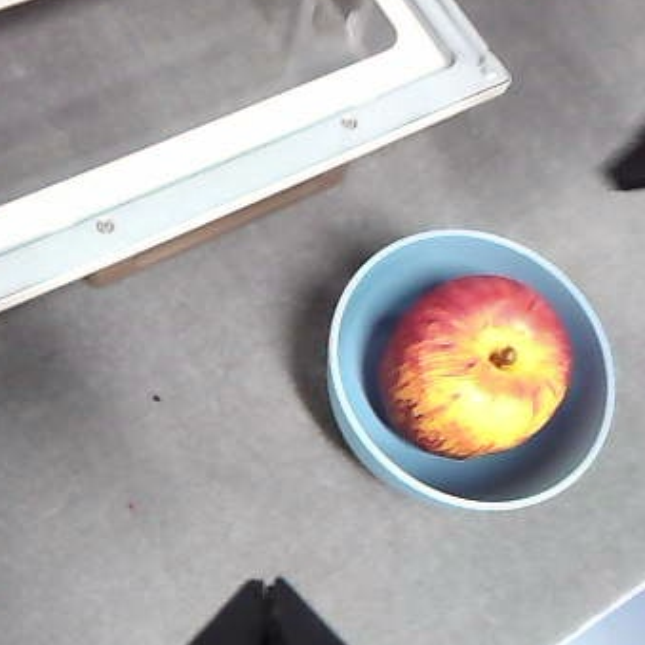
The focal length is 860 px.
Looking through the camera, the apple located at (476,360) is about 33.5 cm away.
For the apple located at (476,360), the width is 7.6 cm.
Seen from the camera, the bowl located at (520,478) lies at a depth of 35.9 cm.
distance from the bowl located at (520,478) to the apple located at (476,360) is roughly 5.8 cm
